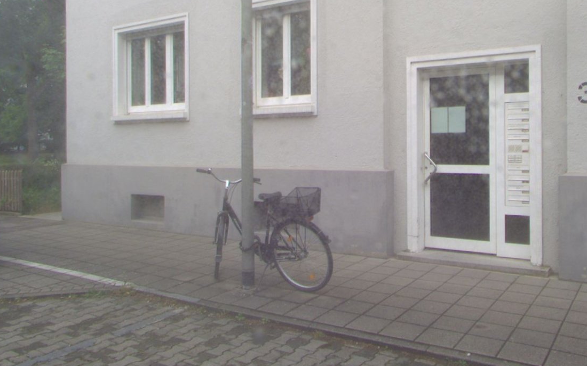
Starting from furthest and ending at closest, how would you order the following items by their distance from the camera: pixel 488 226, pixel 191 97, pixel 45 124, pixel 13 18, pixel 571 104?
pixel 45 124 → pixel 13 18 → pixel 191 97 → pixel 488 226 → pixel 571 104

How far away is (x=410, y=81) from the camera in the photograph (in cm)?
618

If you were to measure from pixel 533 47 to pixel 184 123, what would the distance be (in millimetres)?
5202

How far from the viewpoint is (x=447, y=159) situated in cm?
615

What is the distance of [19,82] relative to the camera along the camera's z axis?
121 ft

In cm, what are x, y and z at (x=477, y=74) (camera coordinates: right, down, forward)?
(215, -122, 587)

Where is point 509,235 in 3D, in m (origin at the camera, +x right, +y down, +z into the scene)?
(2.44, 0.57, 5.75)

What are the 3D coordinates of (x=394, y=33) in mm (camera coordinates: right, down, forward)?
(1242, -1770, 6267)

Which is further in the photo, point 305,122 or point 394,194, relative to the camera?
point 305,122

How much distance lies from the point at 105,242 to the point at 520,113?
5.88 m

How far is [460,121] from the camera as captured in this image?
19.8ft

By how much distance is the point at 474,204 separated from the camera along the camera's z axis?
19.7 ft

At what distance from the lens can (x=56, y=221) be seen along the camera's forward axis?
9.93 meters

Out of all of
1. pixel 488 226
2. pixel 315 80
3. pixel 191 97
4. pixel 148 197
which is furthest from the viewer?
pixel 148 197

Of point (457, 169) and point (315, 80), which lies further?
point (315, 80)

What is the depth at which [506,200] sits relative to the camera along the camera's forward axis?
228 inches

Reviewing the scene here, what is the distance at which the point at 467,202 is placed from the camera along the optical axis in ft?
20.0

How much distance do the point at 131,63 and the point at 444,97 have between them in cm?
574

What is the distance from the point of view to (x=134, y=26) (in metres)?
8.91

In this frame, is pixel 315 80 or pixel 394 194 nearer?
pixel 394 194

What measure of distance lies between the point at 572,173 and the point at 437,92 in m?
1.83

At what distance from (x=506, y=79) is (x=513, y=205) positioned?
1370 mm

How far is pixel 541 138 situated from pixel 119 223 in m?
6.84
